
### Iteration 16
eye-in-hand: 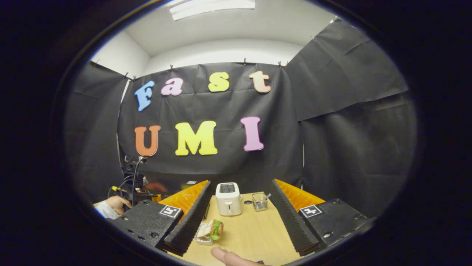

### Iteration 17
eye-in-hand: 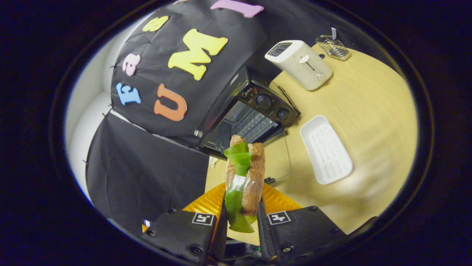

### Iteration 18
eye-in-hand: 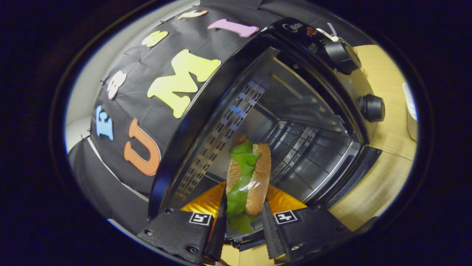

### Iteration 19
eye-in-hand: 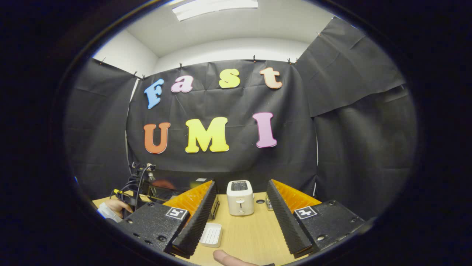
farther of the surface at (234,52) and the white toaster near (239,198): The surface at (234,52)
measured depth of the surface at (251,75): 100.1 centimeters
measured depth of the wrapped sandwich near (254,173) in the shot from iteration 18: 9.4 centimeters
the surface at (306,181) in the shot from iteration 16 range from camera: 84.4 centimeters
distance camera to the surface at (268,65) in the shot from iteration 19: 101.6 centimeters
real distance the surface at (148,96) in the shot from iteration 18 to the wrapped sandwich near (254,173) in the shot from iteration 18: 67.6 centimeters
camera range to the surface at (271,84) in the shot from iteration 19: 97.6 centimeters
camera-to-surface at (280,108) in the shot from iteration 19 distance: 92.5 centimeters
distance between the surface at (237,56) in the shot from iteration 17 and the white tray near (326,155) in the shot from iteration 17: 67.6 centimeters
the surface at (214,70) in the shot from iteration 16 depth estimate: 103.0 centimeters
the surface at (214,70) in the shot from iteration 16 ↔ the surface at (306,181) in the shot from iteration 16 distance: 148.5 centimeters
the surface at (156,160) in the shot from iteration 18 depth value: 51.2 centimeters
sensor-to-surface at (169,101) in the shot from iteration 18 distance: 48.6 centimeters
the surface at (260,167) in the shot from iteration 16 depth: 94.0 centimeters
